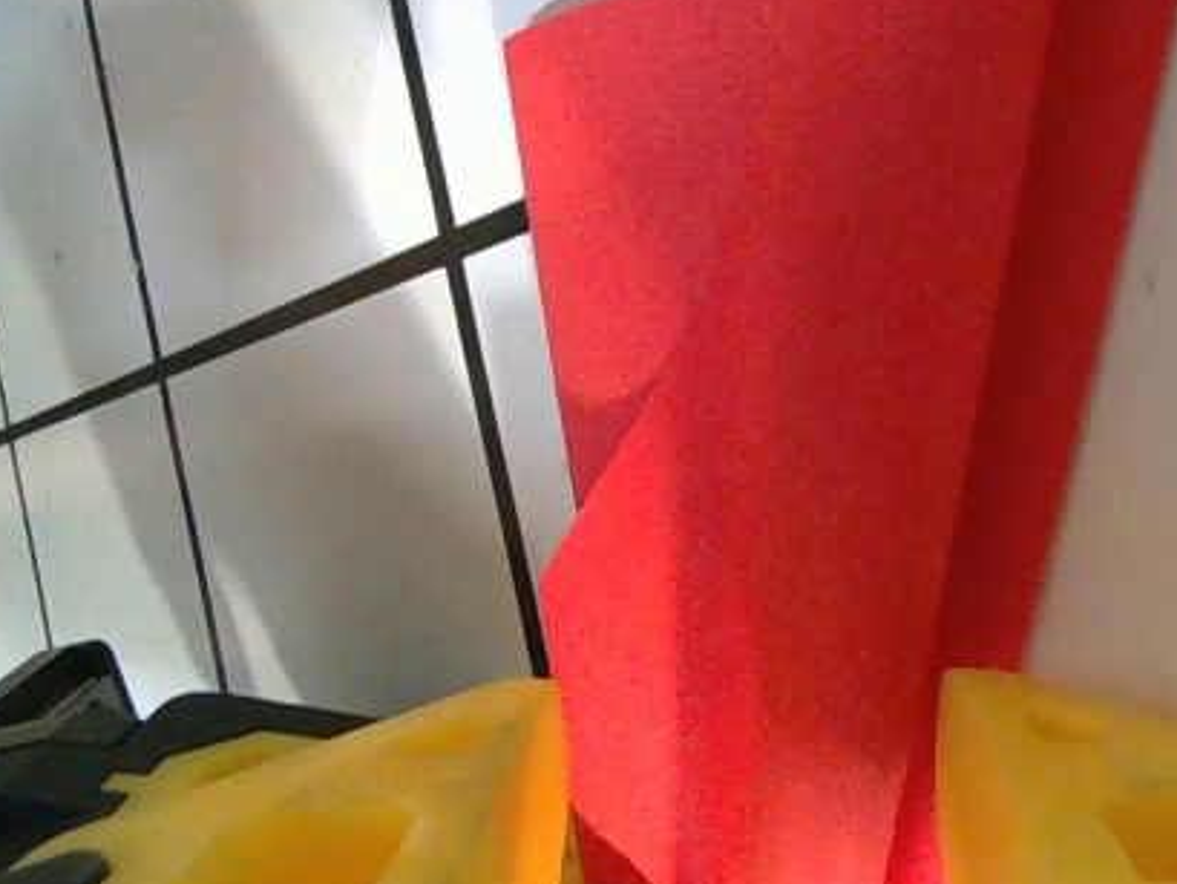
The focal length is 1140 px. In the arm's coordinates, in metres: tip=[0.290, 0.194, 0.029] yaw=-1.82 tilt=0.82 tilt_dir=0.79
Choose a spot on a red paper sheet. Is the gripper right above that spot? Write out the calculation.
Red paper sheet: pixel (833, 159)
Spot straight below the gripper: (808, 706)
Error right in the picture: about 0.005 m
Error up in the picture: about 0.047 m
Picture right, in the arm's axes = (cos(yaw), sin(yaw)) = (cos(-1.82), sin(-1.82)) = (-0.247, -0.969)
Picture up, in the arm's axes = (-sin(yaw), cos(yaw)) = (0.969, -0.247)
Move = error right * picture right + error up * picture up = 0.005 * (-0.247, -0.969) + 0.047 * (0.969, -0.247) = (0.044, -0.016) m
New position = tip + move = (0.290, 0.194) + (0.044, -0.016) = (0.334, 0.178) m
Distance to move = sqrt(0.044^2 + (-0.016)^2) = 0.047 m
Lined up (within 0.02 m)? 0.047 >= 0.02, so no
